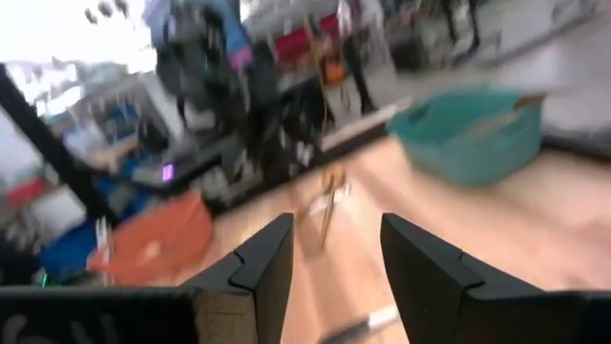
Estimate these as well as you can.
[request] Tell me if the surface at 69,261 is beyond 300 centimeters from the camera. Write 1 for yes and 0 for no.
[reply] 0
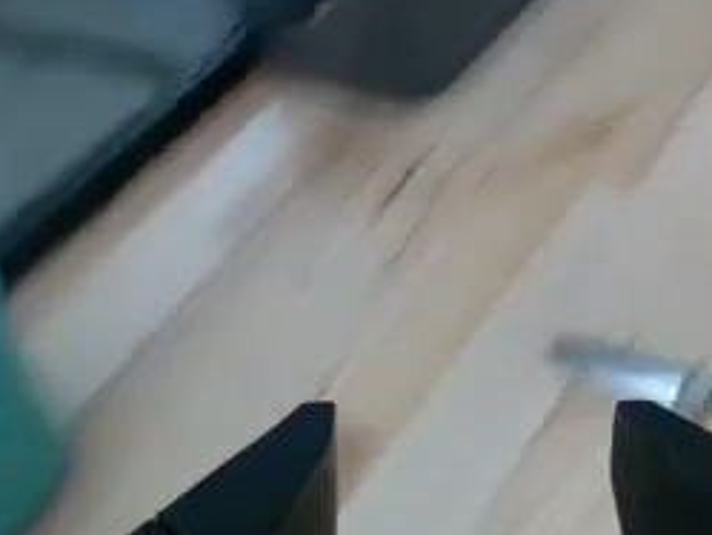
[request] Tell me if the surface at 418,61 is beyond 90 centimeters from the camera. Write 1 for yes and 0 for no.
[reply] 0
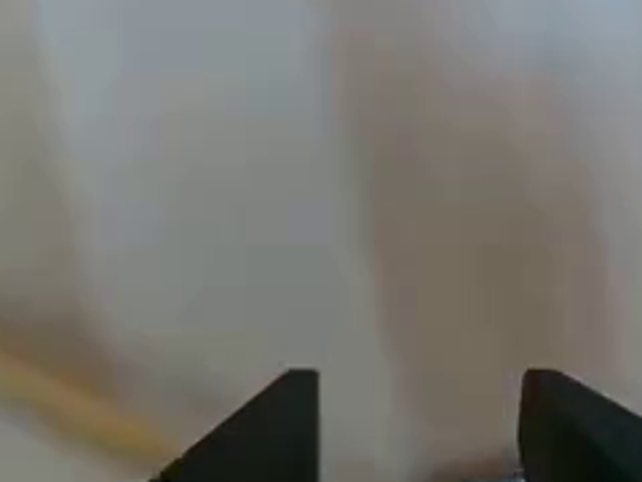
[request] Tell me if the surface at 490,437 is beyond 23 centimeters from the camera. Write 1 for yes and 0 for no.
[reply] 0
